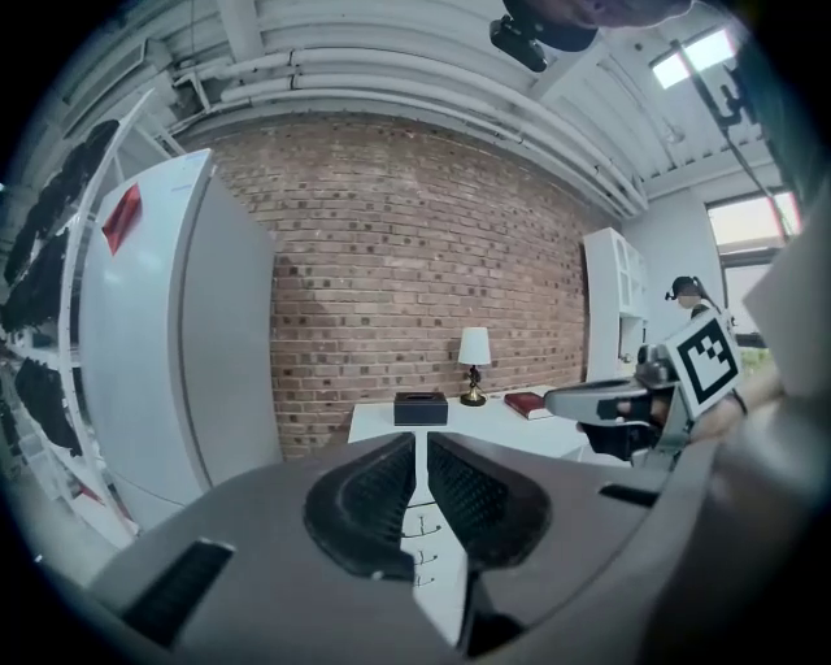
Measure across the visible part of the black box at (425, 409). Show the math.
True span ~ 19.5 cm
Edge pixels: (394, 409), (447, 409)
Span in the image = 447 - 394 = 53 px
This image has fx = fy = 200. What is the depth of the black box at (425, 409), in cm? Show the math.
Depth = focal length * true span / span in the image = 200 * 19.5 / 53 = 73.6 cm
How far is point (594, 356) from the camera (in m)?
1.205
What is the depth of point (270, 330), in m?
0.783
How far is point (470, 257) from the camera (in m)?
1.026
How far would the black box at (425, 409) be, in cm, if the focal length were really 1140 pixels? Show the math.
Depth = focal length * true span / span in the image = 1140 * 19.5 / 53 = 419.4 cm
